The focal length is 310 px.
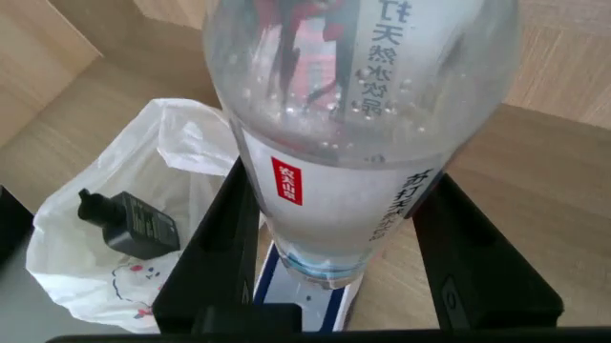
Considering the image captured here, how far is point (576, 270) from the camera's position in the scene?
1.023ft

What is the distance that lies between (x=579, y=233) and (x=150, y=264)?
1.565 feet

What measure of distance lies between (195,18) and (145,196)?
1.351 feet

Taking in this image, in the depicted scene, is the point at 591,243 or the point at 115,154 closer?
the point at 591,243

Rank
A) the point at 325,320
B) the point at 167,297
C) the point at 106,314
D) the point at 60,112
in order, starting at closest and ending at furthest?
the point at 167,297 → the point at 325,320 → the point at 106,314 → the point at 60,112

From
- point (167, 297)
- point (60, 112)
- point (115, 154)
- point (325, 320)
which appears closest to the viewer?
point (167, 297)

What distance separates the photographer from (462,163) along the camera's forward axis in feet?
1.286

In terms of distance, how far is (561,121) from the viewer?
0.386 m

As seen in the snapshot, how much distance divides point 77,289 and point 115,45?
0.604 m

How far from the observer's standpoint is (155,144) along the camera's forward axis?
0.456m

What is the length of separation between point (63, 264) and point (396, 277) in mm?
405

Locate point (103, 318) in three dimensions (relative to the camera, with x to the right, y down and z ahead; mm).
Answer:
(-232, 173, 354)

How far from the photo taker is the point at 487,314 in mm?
67

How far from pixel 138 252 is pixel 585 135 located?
559mm

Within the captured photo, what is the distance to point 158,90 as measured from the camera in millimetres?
612

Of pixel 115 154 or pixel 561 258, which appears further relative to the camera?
pixel 115 154

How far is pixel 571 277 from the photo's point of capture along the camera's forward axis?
1.016 feet

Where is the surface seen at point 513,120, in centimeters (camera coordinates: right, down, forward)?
(27.2, -6.4, 40.2)

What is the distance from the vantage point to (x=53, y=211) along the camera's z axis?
401 mm

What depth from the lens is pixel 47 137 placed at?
62.1cm

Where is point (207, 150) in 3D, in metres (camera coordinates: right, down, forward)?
(-0.116, -0.023, 0.371)

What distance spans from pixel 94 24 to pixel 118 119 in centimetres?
25.6
